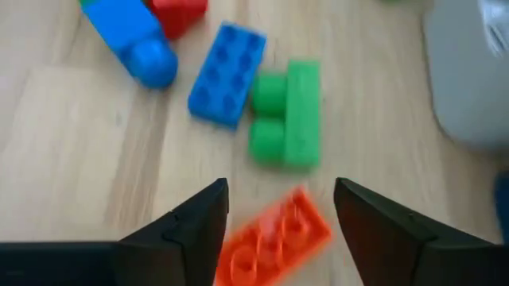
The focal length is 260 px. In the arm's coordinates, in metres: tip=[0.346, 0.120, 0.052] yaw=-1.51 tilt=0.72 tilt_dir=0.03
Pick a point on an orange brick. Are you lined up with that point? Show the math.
Orange brick: pixel (271, 237)
Where the gripper would land if lowered straight down: (271, 204)
Offset right in the picture ≈ 0.000 m
Offset up in the picture ≈ -0.019 m
Picture right, in the arm's axes = (cos(yaw), sin(yaw)) = (cos(-1.51), sin(-1.51)) = (0.061, -0.998)
Picture up, in the arm's axes = (-sin(yaw), cos(yaw)) = (0.998, 0.061)
Move = offset right × picture right + offset up × picture up = 0.000 × (0.061, -0.998) + (-0.019) × (0.998, 0.061) = (-0.019, -0.001) m
Target = tip + move = (0.346, 0.120) + (-0.019, -0.001) = (0.327, 0.119) m
Distance to move = √((-0.019)² + (-0.001)²) = 0.019 m
Lined up (within 0.02 m)? 0.019 < 0.02, so yes
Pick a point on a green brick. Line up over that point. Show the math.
Green brick: pixel (288, 113)
Where the gripper would land if lowered straight down: (271, 204)
Offset right in the picture ≈ 0.008 m
Offset up in the picture ≈ 0.046 m
Picture right, in the arm's axes = (cos(yaw), sin(yaw)) = (cos(-1.51), sin(-1.51)) = (0.061, -0.998)
Picture up, in the arm's axes = (-sin(yaw), cos(yaw)) = (0.998, 0.061)
Move = offset right × picture right + offset up × picture up = 0.008 × (0.061, -0.998) + 0.046 × (0.998, 0.061) = (0.046, -0.005) m
Target = tip + move = (0.346, 0.120) + (0.046, -0.005) = (0.392, 0.115) m
Distance to move = √(0.046² + (-0.005)²) = 0.046 m
Lined up before the move (within 0.02 m)? 0.046 ≥ 0.02, so no
